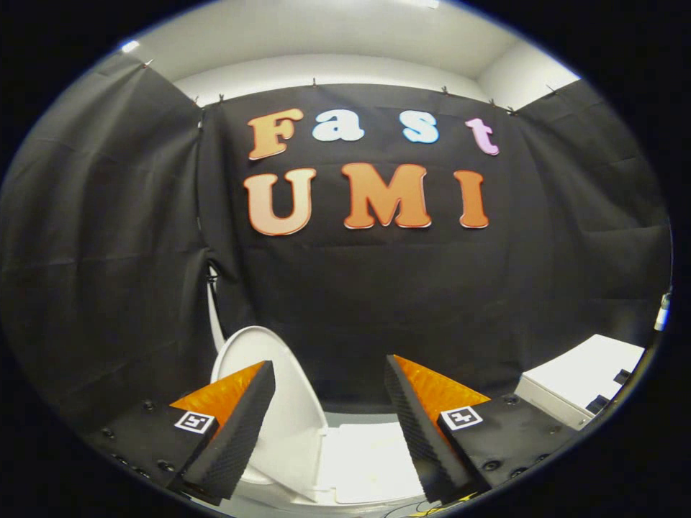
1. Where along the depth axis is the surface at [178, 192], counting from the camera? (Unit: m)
0.915 m
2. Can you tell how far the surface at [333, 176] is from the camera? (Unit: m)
1.093 m
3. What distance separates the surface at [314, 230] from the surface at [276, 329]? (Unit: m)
0.675 m
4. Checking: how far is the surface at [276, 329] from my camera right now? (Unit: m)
1.242 m
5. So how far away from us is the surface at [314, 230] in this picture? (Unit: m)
1.114 m
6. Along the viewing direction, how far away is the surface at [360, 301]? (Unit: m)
1.128 m
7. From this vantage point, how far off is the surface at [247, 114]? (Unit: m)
1.129 m
